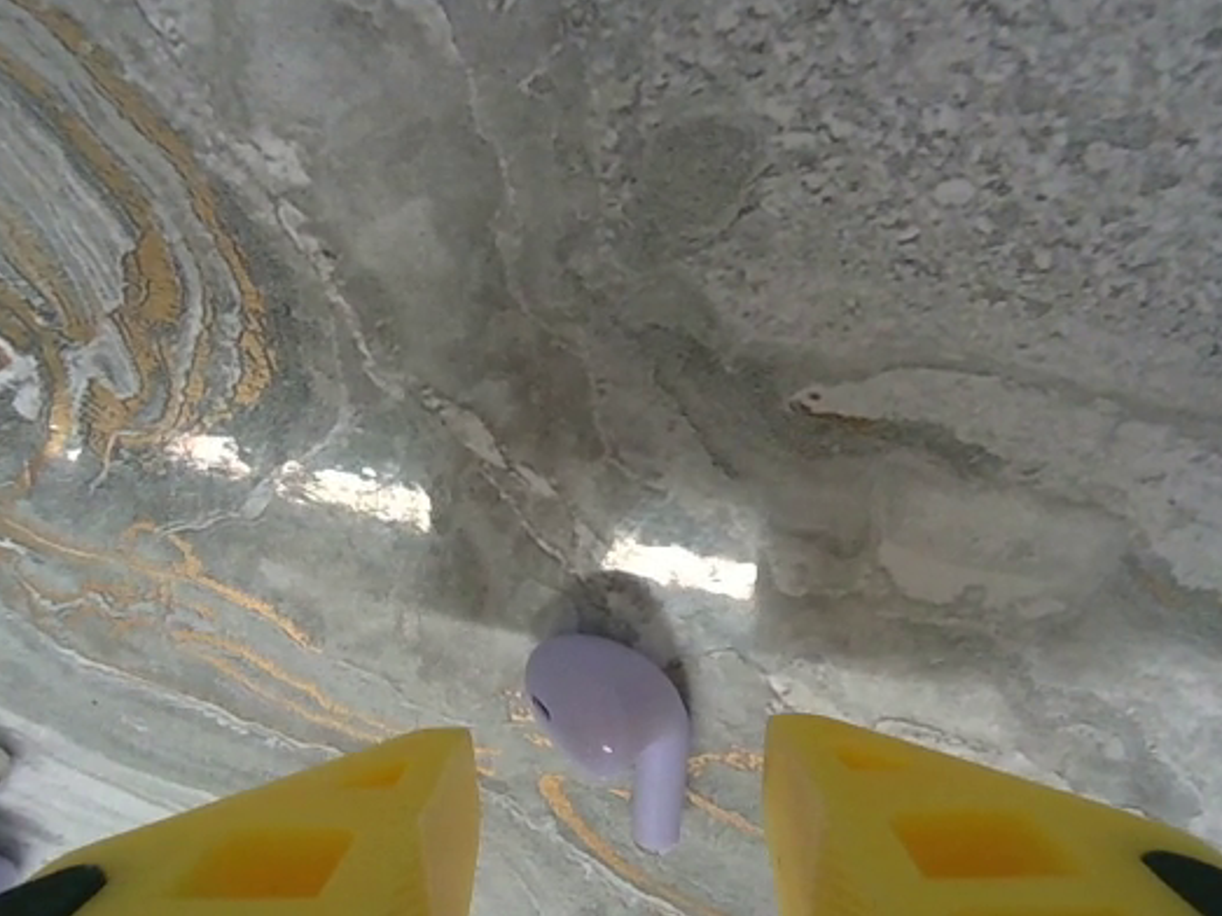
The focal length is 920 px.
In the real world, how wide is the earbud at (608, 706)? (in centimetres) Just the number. 1.3
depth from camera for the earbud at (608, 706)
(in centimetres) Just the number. 10.2
